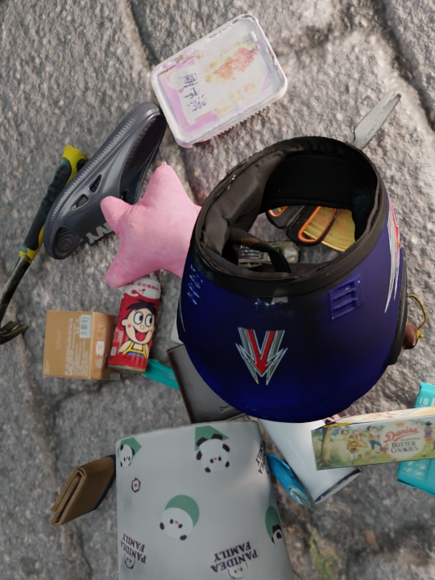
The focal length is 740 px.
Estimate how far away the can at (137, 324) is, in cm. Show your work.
Edge pixels: (144, 277), (127, 370)
Real size across the view ≈ 13.4 cm
Apparent size = √((144 - 127)² + (370 - 277)²) = 95 px
Depth = focal length · real size / apparent size = 740 · 13.4 / 95 = 104.4 cm
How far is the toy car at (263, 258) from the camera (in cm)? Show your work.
Edge pixels: (238, 257), (299, 250)
Real size across the view ≈ 8.3 cm
Apparent size = √((299 - 238)² + (257 - 250)²) = 61 px
Depth = focal length · real size / apparent size = 740 · 8.3 / 61 = 100.7 cm
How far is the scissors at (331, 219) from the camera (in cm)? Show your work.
Edge pixels: (270, 223), (400, 94)
Real size across the view ≈ 23.1 cm
Apparent size = √((400 - 270)² + (223 - 94)²) = 183 px
Depth = focal length · real size / apparent size = 740 · 23.1 / 183 = 93.4 cm
